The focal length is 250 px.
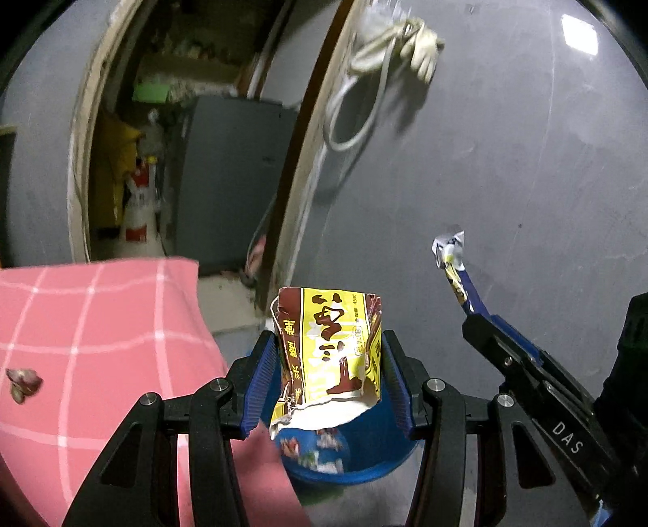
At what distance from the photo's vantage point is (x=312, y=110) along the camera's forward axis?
0.697 m

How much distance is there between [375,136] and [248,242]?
787 mm

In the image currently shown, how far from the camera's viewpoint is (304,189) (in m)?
0.800

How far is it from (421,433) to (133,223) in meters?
1.646

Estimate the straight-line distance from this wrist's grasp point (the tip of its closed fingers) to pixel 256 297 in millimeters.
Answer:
996

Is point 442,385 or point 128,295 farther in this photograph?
point 128,295

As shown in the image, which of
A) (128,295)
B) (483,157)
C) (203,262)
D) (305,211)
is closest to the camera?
(128,295)

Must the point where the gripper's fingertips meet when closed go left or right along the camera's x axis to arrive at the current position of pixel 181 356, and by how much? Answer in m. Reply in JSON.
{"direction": "left", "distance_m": 0.127}

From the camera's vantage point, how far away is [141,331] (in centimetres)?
18.9

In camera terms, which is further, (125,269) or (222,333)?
(222,333)

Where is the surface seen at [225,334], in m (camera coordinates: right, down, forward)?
(-0.393, 0.239, 0.897)

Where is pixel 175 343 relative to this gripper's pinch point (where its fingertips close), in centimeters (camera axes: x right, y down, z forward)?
(-13.9, 3.0, 6.2)

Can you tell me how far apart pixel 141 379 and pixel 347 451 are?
0.471 meters

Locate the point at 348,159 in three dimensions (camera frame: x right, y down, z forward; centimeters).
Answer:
(7.7, -39.5, 79.8)

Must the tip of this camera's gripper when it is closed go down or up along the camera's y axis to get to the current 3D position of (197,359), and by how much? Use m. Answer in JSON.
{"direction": "down", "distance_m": 0.043}

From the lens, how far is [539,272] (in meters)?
0.397

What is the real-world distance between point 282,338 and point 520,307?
0.573 m

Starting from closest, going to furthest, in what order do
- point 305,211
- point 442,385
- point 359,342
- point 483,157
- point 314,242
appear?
1. point 442,385
2. point 359,342
3. point 483,157
4. point 305,211
5. point 314,242

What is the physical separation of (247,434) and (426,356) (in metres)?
0.679

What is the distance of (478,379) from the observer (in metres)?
0.517

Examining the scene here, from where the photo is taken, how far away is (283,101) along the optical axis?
1145 mm

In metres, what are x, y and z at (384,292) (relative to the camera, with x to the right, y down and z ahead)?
(0.180, 0.059, 0.741)

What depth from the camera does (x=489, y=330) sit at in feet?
0.382

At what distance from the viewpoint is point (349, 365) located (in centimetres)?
10.2

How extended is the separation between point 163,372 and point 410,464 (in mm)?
639

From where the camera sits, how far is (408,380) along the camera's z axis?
80 mm
